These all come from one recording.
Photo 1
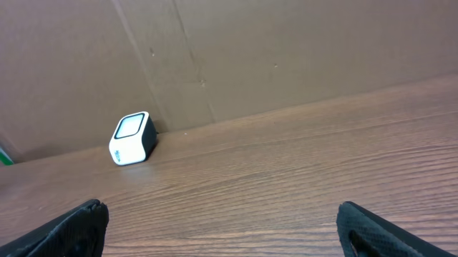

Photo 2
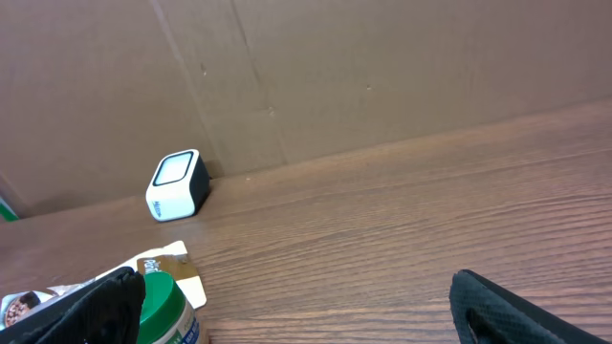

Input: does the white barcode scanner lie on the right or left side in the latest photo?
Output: Left
